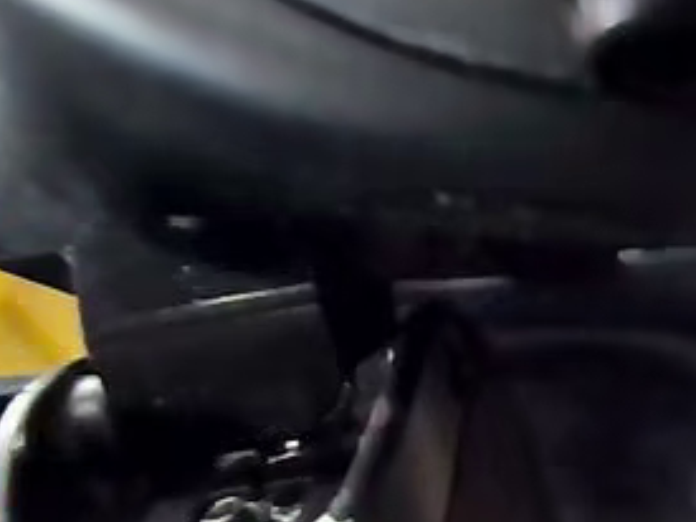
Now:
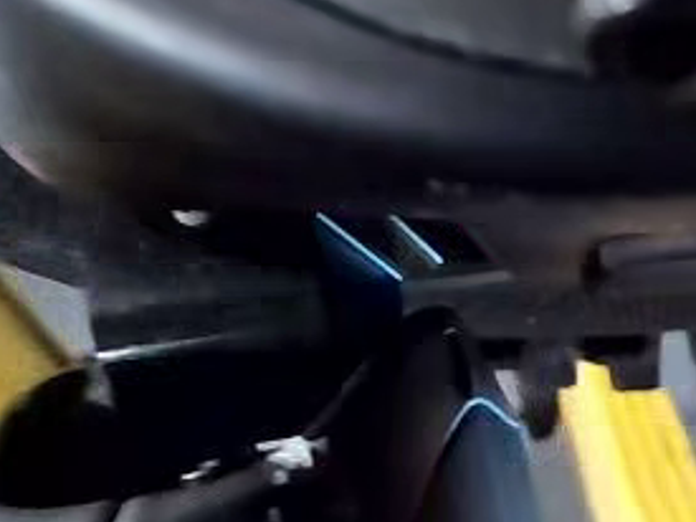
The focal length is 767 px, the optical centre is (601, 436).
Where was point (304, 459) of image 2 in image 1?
moved
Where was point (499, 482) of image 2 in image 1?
on the gripper
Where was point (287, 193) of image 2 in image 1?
on the gripper
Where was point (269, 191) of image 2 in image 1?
on the gripper
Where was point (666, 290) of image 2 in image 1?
on the gripper
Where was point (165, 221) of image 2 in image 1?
on the gripper
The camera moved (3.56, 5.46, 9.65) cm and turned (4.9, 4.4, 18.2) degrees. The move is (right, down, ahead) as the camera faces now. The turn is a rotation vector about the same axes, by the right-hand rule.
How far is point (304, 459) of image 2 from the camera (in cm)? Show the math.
In image 1: it moved, so can't triangulate
Depth ≈ 5.2 cm
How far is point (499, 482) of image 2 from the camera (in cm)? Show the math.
In image 1: it moves with the camera, so can't triangulate
Depth ≈ 7.4 cm
